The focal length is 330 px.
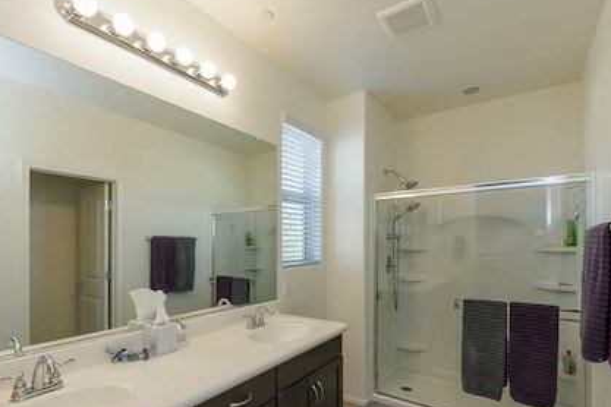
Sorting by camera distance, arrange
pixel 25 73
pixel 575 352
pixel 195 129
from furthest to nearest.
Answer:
1. pixel 575 352
2. pixel 195 129
3. pixel 25 73

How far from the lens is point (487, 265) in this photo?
8.69 ft

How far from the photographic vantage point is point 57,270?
1.19m

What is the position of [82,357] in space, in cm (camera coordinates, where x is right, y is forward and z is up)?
(-88, 118, -61)

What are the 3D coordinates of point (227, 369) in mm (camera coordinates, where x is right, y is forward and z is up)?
(-298, 1164, -641)

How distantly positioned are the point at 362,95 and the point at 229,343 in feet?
7.15

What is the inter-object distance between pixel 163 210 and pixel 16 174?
22.7 inches

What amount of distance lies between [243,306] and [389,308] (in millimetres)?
1496

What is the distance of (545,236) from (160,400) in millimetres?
2782

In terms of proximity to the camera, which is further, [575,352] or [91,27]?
[575,352]

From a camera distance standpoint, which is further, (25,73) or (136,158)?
(136,158)

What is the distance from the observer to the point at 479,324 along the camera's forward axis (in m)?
2.29

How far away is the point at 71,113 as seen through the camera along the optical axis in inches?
51.5

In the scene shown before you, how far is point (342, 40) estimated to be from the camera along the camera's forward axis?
2.20 m

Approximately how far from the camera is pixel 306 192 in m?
2.67

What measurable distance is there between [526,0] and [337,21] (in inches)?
38.4

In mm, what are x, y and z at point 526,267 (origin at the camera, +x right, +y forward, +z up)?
(1692, 2551, -516)

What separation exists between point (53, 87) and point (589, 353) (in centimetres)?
247

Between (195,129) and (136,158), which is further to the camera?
(195,129)

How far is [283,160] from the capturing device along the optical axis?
7.98ft

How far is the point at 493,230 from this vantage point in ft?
8.85

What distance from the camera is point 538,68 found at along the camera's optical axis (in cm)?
257

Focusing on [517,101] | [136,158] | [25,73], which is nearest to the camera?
[25,73]
